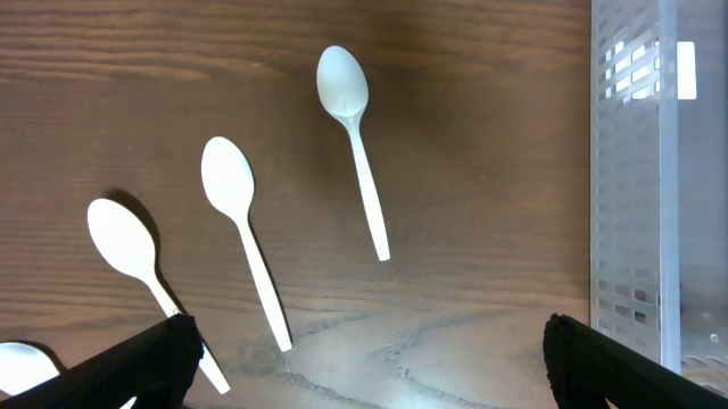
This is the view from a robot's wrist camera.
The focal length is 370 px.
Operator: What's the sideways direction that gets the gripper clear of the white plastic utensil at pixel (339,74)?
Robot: Right.
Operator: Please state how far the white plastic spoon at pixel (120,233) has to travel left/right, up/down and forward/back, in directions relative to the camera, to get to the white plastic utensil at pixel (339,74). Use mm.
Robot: 161 mm to the right, then 121 mm up, then 11 mm forward.
